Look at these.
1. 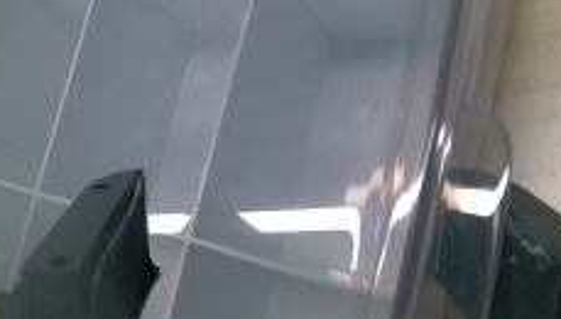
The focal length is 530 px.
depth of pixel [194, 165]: 20 centimeters
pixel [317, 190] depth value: 18 centimeters
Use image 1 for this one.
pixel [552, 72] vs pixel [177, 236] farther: pixel [177, 236]
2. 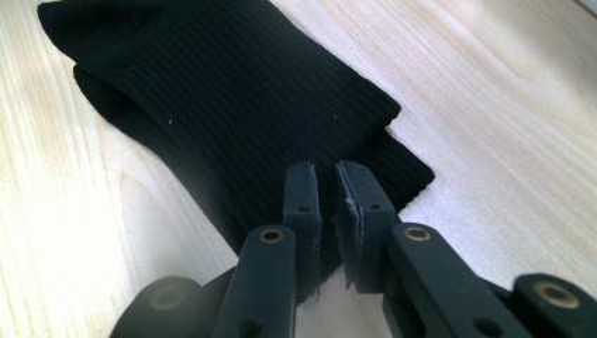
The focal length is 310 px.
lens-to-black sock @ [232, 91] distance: 13 centimeters
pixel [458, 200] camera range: 11 centimeters
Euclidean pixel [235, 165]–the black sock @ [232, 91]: 4 centimeters
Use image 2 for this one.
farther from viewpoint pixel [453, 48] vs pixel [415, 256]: pixel [453, 48]
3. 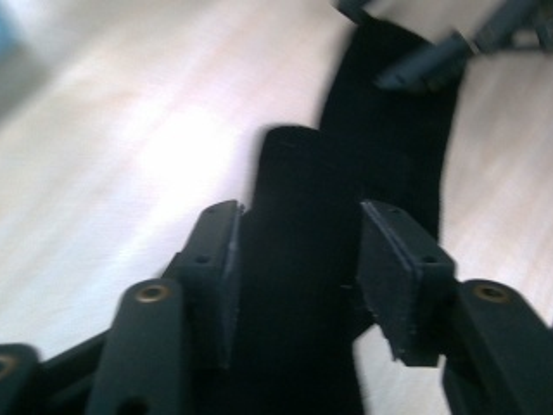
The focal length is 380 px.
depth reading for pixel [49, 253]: 16 centimeters
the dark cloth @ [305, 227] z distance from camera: 16 centimeters
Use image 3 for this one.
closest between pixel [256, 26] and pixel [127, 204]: pixel [127, 204]
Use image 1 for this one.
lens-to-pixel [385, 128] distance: 17 centimeters
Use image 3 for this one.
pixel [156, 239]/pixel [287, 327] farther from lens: pixel [156, 239]
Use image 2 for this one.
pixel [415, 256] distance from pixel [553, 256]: 8 centimeters
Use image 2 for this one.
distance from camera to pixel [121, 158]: 14 centimeters
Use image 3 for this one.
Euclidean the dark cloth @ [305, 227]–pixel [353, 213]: 2 centimeters
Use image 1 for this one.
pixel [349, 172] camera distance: 18 centimeters
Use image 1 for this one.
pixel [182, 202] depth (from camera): 20 centimeters
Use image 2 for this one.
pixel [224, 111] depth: 12 centimeters
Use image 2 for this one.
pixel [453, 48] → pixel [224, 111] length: 10 centimeters
